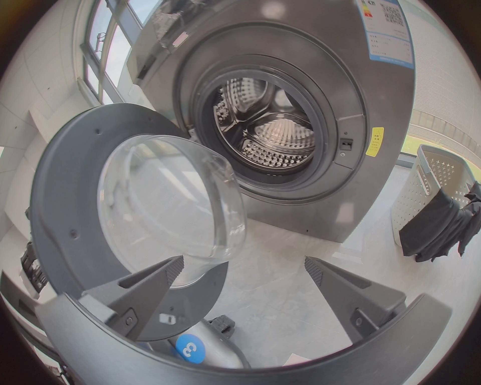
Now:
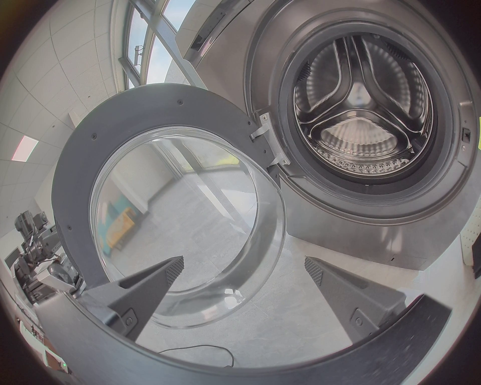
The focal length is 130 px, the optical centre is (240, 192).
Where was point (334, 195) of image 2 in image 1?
[246, 183]
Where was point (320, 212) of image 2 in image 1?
[242, 194]
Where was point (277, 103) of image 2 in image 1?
[196, 123]
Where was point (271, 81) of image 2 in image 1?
[190, 109]
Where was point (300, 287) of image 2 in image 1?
[240, 252]
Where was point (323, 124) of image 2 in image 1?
[256, 122]
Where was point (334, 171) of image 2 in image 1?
[247, 164]
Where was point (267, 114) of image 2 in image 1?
[193, 129]
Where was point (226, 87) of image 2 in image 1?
[164, 108]
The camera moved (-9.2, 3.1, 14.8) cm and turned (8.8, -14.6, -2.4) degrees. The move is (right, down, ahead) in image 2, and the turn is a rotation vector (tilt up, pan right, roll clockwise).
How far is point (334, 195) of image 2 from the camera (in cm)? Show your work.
In image 1: (246, 183)
Lens distortion: too large to triangulate
Estimated depth ≈ 26.6 cm
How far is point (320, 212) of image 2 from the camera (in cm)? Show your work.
In image 1: (242, 194)
Lens distortion: too large to triangulate
Estimated depth ≈ 33.2 cm
